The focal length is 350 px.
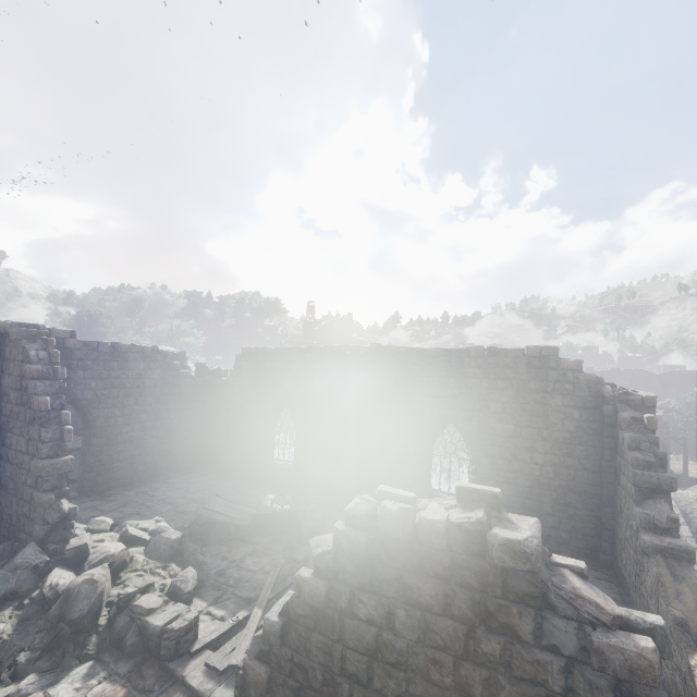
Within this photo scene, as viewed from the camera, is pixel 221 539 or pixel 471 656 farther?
pixel 221 539

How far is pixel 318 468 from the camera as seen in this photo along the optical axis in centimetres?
1645

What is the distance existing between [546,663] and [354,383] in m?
11.7

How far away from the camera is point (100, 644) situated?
7.04 meters

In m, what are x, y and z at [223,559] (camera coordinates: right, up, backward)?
(-3.76, -6.35, -10.50)

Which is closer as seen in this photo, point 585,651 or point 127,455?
point 585,651

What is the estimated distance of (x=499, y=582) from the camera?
4.10 m

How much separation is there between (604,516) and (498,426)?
4.03m

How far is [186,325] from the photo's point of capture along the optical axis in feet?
233

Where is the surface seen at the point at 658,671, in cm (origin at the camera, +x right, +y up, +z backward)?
(302, -314, -339)

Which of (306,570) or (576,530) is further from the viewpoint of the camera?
(576,530)

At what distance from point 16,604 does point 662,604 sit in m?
13.2

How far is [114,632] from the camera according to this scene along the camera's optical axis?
23.6 feet

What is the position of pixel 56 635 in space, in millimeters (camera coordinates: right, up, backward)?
(-5746, -5639, -6848)

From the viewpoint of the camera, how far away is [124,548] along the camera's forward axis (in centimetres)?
883

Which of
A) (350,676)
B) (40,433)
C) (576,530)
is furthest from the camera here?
(576,530)

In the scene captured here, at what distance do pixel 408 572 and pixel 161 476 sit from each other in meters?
16.9

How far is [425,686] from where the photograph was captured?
14.4 ft

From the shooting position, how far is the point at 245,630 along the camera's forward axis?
7.35 metres

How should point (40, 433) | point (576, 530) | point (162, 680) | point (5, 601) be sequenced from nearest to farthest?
point (162, 680) → point (5, 601) → point (40, 433) → point (576, 530)

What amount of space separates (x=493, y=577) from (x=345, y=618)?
7.29 feet

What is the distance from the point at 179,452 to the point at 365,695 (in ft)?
55.1

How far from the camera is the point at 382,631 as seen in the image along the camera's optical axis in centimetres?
467
